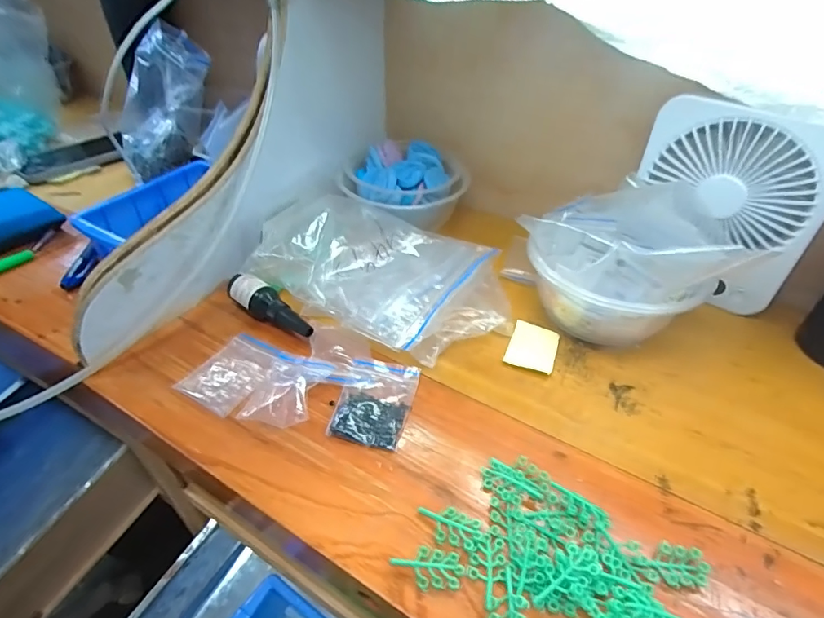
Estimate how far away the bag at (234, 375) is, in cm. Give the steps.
Endpoints: (200, 404), (265, 342)
Actual size: about 6.5 cm
Size in the image = sqrt((265 - 200)^2 + (404 - 342)^2) = 90 px
Focal length: about 470 px
Distance from the camera = focal length * actual size / size in the image = 470 * 6.5 / 90 = 33.9 cm
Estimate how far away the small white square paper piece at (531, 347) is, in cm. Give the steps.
Endpoints: (509, 340), (555, 356)
Actual size: about 3.9 cm
Size in the image = sqrt((555 - 509)^2 + (356 - 340)^2) = 49 px
Distance from the camera = focal length * actual size / size in the image = 470 * 3.9 / 49 = 37.4 cm
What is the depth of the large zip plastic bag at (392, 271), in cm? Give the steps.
Endpoints: (273, 217), (506, 329)
Actual size: about 21.9 cm
Size in the image = sqrt((506 - 273)^2 + (329 - 217)^2) = 259 px
Distance from the camera = focal length * actual size / size in the image = 470 * 21.9 / 259 = 39.7 cm
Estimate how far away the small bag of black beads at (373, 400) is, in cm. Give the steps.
Endpoints: (388, 363), (359, 444)
Actual size: about 6.0 cm
Size in the image = sqrt((388 - 359)^2 + (444 - 363)^2) = 86 px
Distance from the camera = focal length * actual size / size in the image = 470 * 6.0 / 86 = 32.8 cm
